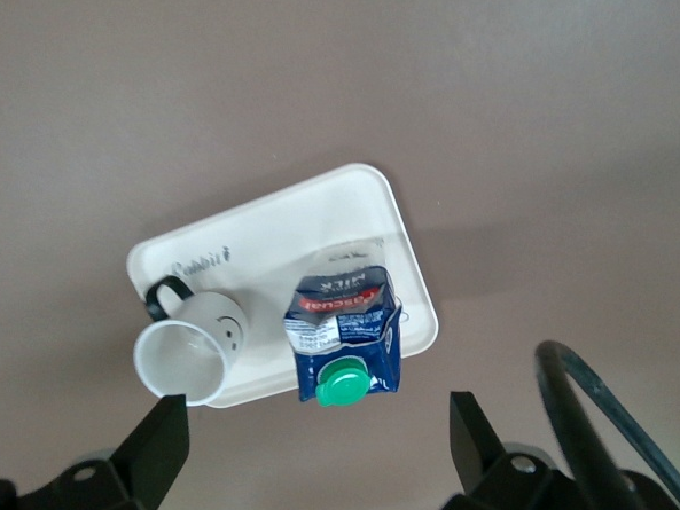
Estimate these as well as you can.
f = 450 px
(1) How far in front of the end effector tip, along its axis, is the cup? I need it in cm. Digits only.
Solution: 30.5
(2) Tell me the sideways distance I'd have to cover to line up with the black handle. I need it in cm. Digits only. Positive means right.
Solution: -17.1
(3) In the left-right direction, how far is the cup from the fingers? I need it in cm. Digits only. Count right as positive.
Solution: -16.1
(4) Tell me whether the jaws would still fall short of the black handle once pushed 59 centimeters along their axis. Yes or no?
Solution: No
